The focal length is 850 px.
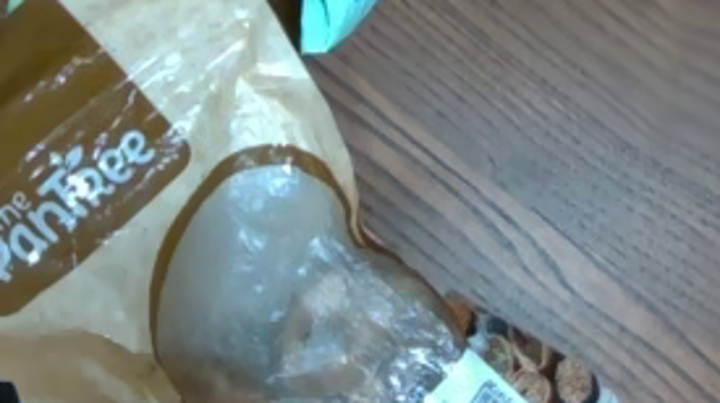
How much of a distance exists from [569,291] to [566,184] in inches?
1.45

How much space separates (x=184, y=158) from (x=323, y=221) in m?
0.044

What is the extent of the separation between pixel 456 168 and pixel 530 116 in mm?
32

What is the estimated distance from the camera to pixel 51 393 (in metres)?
0.233

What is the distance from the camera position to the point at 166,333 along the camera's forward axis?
0.831ft

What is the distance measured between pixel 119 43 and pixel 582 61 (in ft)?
0.511

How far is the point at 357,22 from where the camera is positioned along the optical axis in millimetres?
266

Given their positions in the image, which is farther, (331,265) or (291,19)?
(291,19)

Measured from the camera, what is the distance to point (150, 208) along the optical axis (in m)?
0.242

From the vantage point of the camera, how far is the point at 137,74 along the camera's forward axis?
0.779 feet

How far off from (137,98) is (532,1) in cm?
14.0

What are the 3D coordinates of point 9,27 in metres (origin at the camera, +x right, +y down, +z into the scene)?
(-0.100, -0.050, 0.245)

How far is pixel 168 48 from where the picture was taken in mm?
239

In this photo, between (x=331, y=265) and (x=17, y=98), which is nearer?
(x=17, y=98)

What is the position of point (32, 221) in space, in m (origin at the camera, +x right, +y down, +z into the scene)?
(-0.086, 0.005, 0.233)

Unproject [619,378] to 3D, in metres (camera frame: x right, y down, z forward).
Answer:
(0.090, 0.061, 0.295)

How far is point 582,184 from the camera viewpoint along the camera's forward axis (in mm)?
294

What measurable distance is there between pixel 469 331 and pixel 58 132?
0.433 ft

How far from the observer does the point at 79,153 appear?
234mm

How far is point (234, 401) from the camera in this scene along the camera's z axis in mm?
257

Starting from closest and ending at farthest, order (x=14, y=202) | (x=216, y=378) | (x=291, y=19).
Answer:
1. (x=14, y=202)
2. (x=216, y=378)
3. (x=291, y=19)

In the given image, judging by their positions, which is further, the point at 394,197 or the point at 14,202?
the point at 394,197

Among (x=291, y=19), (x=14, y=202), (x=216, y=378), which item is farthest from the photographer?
(x=291, y=19)
